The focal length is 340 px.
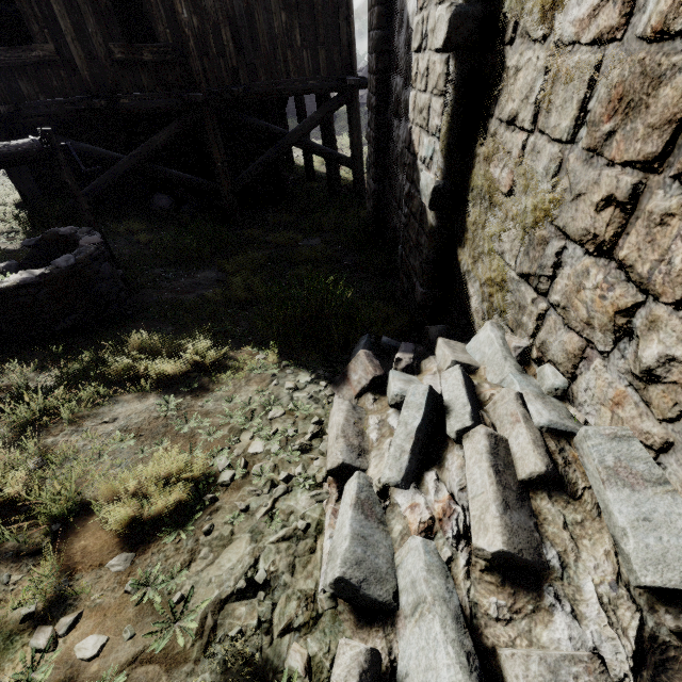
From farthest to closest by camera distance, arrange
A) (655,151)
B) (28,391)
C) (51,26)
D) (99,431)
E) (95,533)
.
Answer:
(51,26) > (28,391) > (99,431) > (95,533) > (655,151)

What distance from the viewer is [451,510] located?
1.88 meters

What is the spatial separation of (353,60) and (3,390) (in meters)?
11.8

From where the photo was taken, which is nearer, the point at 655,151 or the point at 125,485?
the point at 655,151

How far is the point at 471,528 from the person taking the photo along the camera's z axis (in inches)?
69.9

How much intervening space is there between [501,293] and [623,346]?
1239 millimetres

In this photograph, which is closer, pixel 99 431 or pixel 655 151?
pixel 655 151

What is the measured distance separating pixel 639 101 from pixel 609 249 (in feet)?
2.26

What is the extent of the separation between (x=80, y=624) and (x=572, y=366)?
314 cm

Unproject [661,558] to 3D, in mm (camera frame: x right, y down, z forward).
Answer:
(1388, 944, 1478)

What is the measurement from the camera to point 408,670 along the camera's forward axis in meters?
1.46

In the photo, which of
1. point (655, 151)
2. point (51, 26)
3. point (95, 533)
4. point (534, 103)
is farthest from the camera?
point (51, 26)

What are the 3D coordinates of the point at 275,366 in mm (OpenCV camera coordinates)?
(-741, 283, 3857)

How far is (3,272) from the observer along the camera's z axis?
4961mm

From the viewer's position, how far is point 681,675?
1.36 metres

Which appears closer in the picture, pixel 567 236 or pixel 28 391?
pixel 567 236

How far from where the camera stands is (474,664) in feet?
4.45

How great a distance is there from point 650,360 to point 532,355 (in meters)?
0.99

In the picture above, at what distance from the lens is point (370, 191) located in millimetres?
8445

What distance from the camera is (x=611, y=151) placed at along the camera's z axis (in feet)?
5.93

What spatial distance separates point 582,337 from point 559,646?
160 cm

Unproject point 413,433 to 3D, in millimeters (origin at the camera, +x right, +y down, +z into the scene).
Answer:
(477, 603, 2230)

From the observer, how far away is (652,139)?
158 cm
